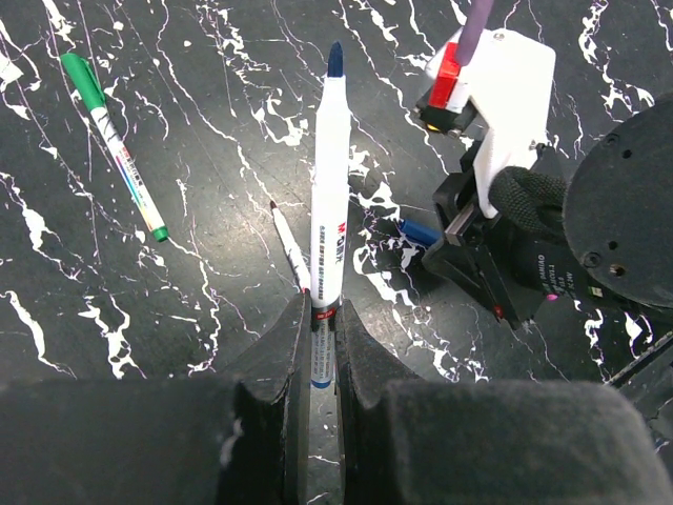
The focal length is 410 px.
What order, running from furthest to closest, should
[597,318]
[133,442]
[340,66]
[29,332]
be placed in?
[597,318] > [29,332] > [340,66] > [133,442]

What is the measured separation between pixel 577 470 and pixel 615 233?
105 mm

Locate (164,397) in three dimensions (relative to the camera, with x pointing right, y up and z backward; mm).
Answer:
(-16, -14, -40)

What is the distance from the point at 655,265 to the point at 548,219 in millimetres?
81

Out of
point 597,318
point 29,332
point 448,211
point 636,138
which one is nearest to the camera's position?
point 636,138

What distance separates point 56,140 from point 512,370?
0.39 meters

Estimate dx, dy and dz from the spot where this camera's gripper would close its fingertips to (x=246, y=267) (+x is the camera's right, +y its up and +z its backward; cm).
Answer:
(-5.9, 1.0, -15.3)

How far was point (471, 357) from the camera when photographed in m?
0.33

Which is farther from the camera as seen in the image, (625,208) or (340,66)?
(625,208)

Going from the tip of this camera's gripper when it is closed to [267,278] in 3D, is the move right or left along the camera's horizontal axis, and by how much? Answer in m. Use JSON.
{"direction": "left", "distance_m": 0.044}

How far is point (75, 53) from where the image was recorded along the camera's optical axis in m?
0.29

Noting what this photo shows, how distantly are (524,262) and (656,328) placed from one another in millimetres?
263

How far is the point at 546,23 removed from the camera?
0.36 metres

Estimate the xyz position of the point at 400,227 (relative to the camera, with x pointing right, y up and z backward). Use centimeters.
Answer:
(5.6, 2.2, -32.5)

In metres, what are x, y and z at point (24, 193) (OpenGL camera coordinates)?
(-0.207, 0.042, -0.277)

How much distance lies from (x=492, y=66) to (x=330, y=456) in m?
0.28

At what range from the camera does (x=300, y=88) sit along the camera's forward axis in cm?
31.7

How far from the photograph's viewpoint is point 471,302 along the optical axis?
333 mm

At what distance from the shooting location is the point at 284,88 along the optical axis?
0.32 m

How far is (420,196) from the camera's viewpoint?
0.33m

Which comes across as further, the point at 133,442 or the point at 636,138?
the point at 636,138

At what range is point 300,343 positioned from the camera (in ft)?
0.35

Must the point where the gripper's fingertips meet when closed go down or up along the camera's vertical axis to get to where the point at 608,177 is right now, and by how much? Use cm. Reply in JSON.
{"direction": "up", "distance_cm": 4.1}

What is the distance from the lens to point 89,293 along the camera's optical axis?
0.28m

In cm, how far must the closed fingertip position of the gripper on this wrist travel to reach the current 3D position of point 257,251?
16.5

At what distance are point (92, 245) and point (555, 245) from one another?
0.28m

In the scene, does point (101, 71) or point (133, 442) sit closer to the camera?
point (133, 442)
